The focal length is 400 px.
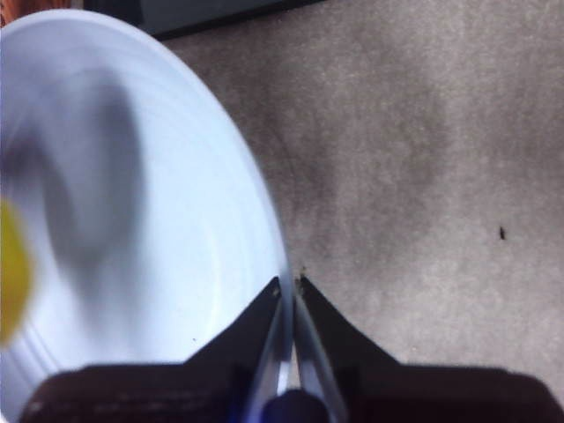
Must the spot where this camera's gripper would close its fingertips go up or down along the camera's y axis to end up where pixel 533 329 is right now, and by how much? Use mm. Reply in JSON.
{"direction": "down", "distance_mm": 22}

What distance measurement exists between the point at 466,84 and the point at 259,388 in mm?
163

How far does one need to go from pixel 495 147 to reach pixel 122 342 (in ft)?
0.629

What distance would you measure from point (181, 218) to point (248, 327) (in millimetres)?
85

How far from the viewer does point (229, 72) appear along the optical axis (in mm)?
248

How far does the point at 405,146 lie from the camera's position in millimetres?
197

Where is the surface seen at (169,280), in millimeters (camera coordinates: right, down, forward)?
(-52, 31, 175)

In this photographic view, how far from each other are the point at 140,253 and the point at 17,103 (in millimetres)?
84

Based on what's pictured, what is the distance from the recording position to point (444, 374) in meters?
0.057

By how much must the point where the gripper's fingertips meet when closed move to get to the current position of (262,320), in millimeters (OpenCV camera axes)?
(-8, -3, -26)

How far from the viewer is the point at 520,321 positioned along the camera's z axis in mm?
175

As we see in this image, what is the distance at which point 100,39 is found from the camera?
0.476 feet

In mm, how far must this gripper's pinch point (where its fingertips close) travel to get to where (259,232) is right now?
35

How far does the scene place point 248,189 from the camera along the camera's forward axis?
14.6 centimetres

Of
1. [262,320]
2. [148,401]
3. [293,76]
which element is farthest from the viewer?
[293,76]

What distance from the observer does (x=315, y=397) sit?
69 millimetres

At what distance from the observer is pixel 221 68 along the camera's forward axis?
0.251 m

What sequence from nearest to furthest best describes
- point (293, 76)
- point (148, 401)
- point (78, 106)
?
point (148, 401) → point (78, 106) → point (293, 76)

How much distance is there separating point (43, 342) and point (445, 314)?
7.74 inches

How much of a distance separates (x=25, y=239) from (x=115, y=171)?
64mm

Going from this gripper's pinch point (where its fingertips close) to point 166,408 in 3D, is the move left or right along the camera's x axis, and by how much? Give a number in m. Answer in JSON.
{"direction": "left", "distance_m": 0.017}

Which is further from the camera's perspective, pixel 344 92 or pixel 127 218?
pixel 344 92

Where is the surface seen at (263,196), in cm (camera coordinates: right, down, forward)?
(-0.8, -0.4, 12.2)

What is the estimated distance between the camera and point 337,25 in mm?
213

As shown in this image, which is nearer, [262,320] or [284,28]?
[262,320]

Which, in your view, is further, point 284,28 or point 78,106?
point 284,28

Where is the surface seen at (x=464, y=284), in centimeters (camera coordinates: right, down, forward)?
(8.2, 3.4, 18.5)
